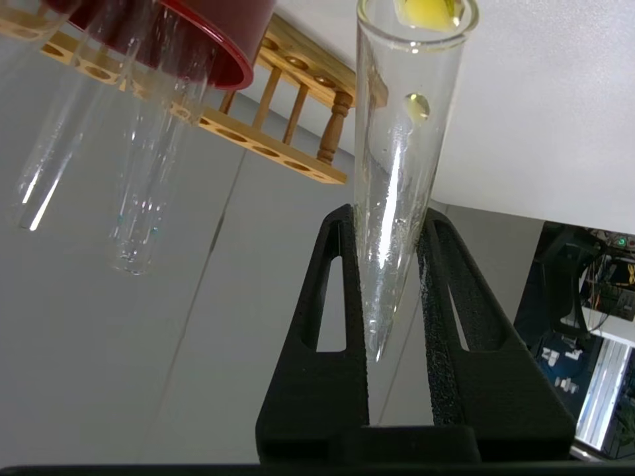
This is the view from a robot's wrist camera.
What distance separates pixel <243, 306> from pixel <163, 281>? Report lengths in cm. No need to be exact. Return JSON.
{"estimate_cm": 11}
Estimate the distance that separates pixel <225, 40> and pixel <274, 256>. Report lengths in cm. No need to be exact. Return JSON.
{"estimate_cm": 48}
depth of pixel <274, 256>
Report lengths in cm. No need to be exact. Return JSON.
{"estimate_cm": 61}
